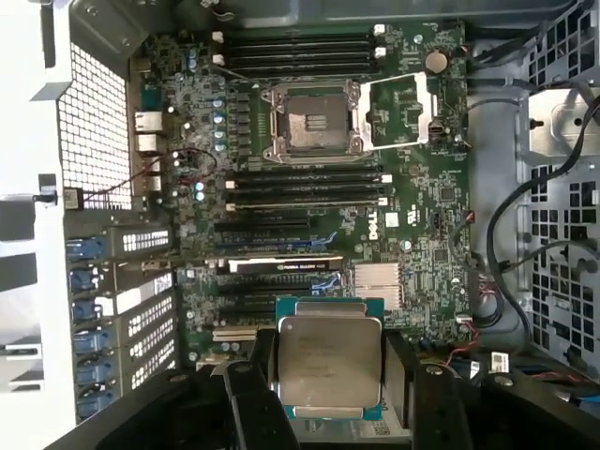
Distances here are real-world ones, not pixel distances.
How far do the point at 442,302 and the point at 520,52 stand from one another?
260mm

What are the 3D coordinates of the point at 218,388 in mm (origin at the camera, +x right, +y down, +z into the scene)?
(-24, 46, 107)

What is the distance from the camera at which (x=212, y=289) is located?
0.360 metres

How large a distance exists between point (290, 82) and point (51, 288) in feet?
0.853

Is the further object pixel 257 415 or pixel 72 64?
pixel 72 64

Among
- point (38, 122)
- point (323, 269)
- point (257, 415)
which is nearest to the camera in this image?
point (257, 415)

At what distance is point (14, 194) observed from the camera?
37.9cm

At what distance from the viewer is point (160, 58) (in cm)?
35.1

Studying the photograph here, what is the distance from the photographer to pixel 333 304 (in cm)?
15.8

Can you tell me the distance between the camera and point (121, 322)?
256mm

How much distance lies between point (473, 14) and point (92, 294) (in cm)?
40.0

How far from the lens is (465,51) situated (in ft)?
1.114

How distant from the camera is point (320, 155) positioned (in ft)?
1.158

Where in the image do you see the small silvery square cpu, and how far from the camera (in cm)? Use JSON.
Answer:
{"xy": [331, 365], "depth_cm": 15.5}

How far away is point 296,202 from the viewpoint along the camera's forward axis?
35.3 cm

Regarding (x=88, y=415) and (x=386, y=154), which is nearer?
(x=88, y=415)

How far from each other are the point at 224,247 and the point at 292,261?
9.8 centimetres

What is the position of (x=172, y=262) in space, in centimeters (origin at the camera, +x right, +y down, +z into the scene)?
(-10.4, 2.6, 30.1)
